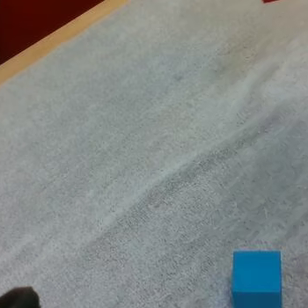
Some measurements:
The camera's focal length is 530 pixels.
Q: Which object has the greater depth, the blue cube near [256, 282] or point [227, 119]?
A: Point [227, 119].
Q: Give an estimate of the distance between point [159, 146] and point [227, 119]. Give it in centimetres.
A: 8.4 cm.
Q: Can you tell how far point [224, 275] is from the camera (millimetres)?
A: 469 mm.
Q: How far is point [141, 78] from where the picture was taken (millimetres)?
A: 694 mm.
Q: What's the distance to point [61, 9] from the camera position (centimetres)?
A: 116.0 cm.
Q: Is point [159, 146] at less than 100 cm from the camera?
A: Yep.
